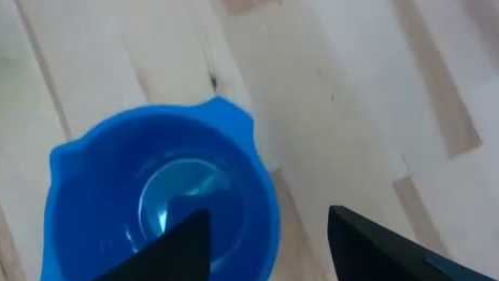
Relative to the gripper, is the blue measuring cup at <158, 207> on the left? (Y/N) Y.
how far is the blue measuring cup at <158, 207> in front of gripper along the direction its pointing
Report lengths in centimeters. 4.6
